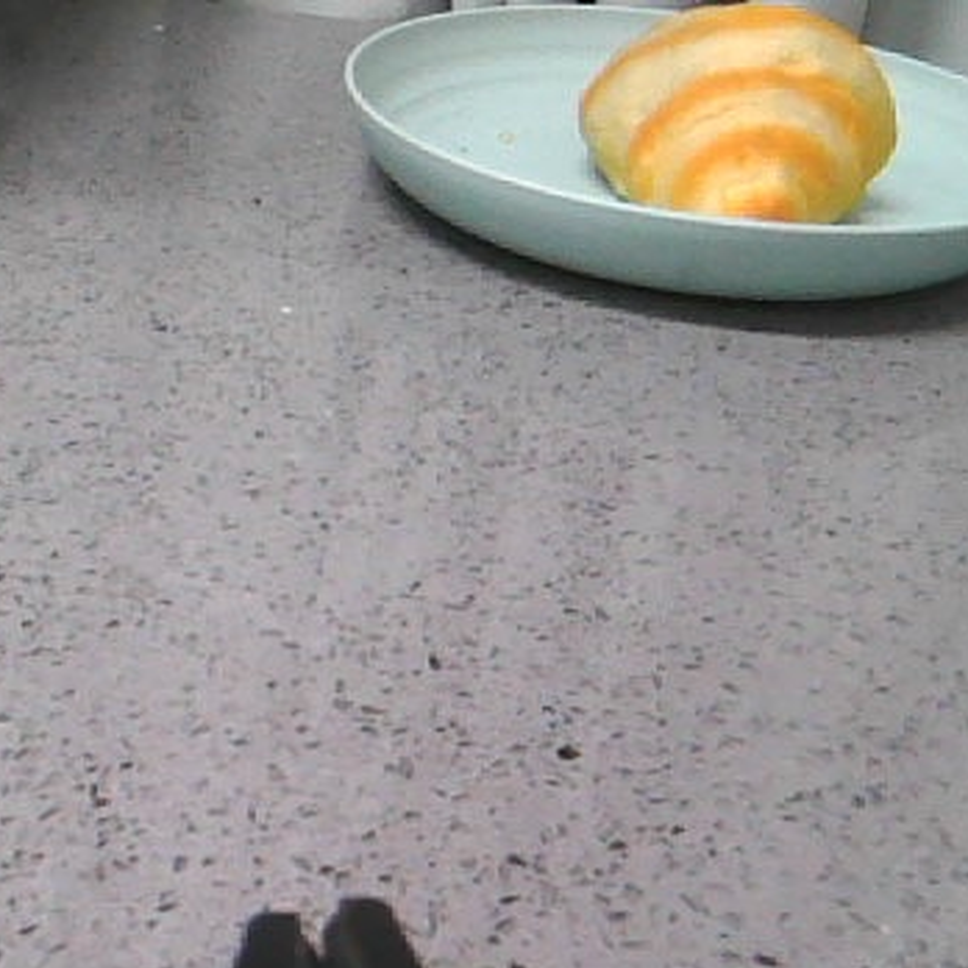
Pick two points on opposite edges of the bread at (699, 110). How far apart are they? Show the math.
Actual size ≈ 8.3 cm
Edge pixels: (580, 105), (894, 119)
Size in the image = √((894 - 580)² + (119 - 105)²) = 314 px
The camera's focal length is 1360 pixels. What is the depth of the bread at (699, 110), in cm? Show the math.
Depth = focal length × actual size / size in the image = 1360 × 8.3 / 314 = 35.9 cm
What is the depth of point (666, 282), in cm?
32.8
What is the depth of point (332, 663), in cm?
21.8
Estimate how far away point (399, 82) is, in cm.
42.6
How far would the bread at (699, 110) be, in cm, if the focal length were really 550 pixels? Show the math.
Depth = focal length × actual size / size in the image = 550 × 8.3 / 314 = 14.5 cm
